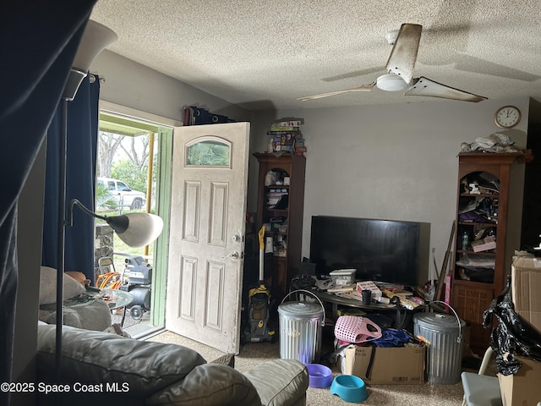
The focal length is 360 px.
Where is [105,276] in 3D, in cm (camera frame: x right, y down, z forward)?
(-181, 80, 398)

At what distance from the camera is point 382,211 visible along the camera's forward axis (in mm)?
3971

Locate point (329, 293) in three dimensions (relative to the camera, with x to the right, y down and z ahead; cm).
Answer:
(56, 87, 348)

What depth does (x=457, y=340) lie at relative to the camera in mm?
2834

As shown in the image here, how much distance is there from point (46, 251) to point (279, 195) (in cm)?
236

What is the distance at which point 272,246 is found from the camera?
3.98m

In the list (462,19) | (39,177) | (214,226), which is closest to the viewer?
(39,177)

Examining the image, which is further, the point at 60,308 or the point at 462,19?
the point at 462,19

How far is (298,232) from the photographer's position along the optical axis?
4.26 metres

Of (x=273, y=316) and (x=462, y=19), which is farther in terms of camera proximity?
(x=273, y=316)

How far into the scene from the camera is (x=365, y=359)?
110 inches

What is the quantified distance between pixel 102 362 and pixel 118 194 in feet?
16.0

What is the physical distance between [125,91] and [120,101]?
11 cm

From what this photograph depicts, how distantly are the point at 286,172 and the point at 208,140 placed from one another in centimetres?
111

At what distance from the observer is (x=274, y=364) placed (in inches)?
63.4

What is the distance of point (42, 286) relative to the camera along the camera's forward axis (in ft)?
6.37

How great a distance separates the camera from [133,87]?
2986 millimetres

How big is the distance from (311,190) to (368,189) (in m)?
0.67

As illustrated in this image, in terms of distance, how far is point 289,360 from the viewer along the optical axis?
1.65 m

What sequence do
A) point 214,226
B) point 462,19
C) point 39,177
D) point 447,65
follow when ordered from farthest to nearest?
1. point 214,226
2. point 447,65
3. point 462,19
4. point 39,177

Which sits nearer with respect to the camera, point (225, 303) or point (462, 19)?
point (462, 19)

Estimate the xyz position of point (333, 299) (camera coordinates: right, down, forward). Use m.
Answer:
(0.59, 0.90, 3.39)

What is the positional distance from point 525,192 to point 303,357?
380 centimetres
